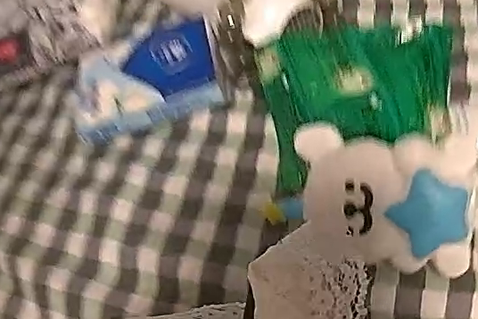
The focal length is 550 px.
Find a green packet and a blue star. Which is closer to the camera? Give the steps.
Green packet: at (370, 81), depth: about 21.9 cm
Blue star: at (434, 210), depth: about 17.5 cm
Comparison: 17.5 < 21.9
Answer: blue star
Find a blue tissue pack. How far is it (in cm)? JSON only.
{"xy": [157, 77], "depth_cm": 25.0}
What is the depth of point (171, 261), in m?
0.212
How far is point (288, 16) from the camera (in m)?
0.250
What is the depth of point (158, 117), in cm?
25.2
